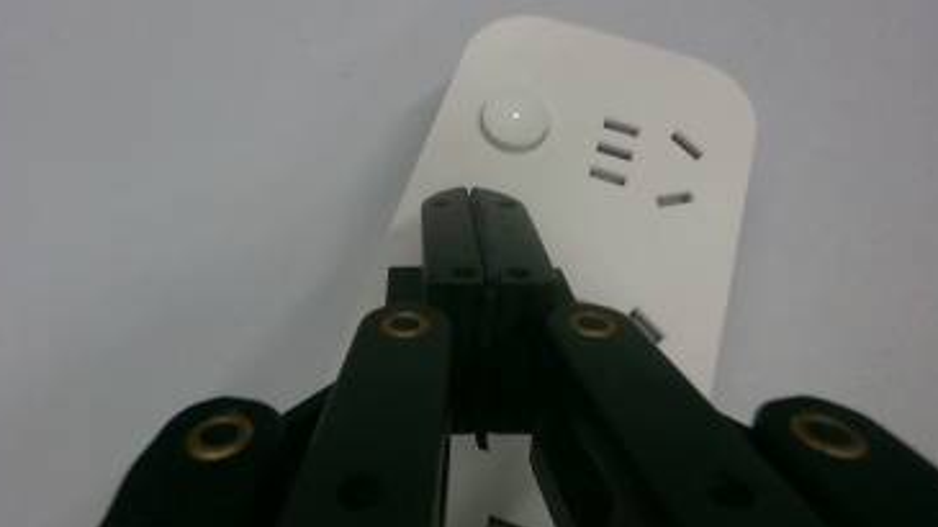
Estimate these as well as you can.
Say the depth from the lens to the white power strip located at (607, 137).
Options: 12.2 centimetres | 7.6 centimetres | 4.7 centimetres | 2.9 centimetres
12.2 centimetres
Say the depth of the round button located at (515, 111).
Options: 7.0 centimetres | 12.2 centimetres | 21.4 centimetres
12.2 centimetres
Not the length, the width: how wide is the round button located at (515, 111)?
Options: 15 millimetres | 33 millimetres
15 millimetres
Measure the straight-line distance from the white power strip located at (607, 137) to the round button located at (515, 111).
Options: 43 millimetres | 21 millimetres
21 millimetres
